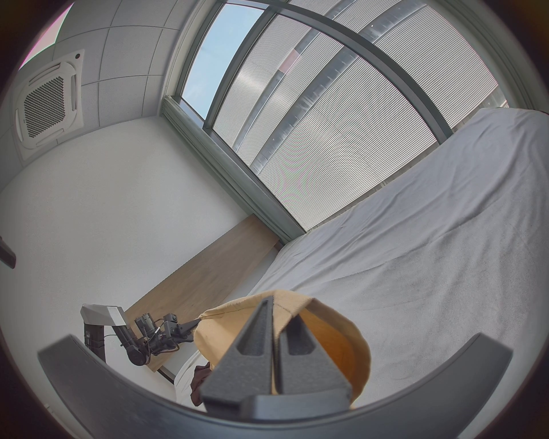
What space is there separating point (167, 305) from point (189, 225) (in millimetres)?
657

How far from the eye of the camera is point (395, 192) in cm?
62.5

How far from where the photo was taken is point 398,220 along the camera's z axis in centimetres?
45.4

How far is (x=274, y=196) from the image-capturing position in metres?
1.469

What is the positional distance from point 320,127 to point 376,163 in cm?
48.9

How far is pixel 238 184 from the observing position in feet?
4.602

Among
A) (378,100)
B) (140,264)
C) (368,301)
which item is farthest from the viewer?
(140,264)

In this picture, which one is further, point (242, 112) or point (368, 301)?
point (242, 112)

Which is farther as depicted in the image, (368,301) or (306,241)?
(306,241)

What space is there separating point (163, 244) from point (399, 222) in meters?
1.419

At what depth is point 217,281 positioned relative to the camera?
1011 millimetres

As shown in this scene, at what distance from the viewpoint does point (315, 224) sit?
1.359 meters

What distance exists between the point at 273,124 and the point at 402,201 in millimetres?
1118

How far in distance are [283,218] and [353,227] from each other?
0.750 m

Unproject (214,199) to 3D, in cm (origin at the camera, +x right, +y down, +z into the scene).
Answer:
(-60.9, -21.2, 145.6)

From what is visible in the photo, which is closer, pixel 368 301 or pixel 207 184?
pixel 368 301

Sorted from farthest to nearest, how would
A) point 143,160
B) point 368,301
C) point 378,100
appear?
point 143,160 > point 378,100 > point 368,301

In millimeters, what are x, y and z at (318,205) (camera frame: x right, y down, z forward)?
(388, -121, 1269)

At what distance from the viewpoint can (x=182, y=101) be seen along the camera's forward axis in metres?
1.501

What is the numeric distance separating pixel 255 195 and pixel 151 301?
46.22 inches

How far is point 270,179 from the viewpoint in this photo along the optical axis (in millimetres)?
1411

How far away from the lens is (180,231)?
1.102 metres

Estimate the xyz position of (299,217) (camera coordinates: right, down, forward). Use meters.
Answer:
(0.249, -0.020, 1.418)
